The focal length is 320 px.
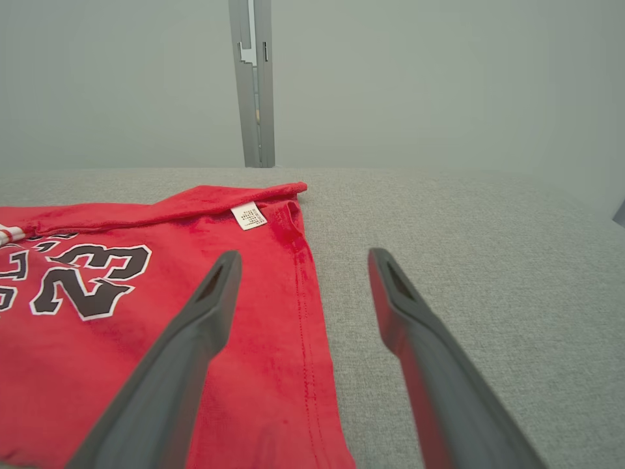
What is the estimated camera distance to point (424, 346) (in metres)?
0.074

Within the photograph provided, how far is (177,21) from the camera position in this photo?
1.965 feet

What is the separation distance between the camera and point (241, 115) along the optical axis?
71.0cm

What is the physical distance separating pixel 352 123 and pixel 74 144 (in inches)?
25.96

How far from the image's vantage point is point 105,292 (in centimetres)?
22.6

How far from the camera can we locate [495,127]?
0.758 meters

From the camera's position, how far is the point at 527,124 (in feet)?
2.482

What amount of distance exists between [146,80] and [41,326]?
0.616 metres

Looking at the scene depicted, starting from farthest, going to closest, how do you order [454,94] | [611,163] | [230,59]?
[611,163] → [454,94] → [230,59]

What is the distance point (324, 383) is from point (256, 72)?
65.8 cm

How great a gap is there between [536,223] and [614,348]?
0.167 meters

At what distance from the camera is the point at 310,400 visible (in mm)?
180

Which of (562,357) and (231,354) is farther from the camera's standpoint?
(562,357)

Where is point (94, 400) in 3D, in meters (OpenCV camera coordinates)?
(-0.126, 0.096, 0.174)

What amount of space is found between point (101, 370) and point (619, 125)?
1087 mm

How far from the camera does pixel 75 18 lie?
1.902ft

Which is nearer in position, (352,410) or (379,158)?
(352,410)

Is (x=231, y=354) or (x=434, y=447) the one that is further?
(x=231, y=354)

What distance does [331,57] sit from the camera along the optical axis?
2.163 feet

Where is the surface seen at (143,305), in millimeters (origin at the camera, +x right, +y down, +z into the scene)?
(-121, 51, 222)

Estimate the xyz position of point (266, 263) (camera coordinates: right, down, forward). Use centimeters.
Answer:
(-3.9, 2.5, 27.3)

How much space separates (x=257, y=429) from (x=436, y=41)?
74.6cm

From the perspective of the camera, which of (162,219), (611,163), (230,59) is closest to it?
(162,219)
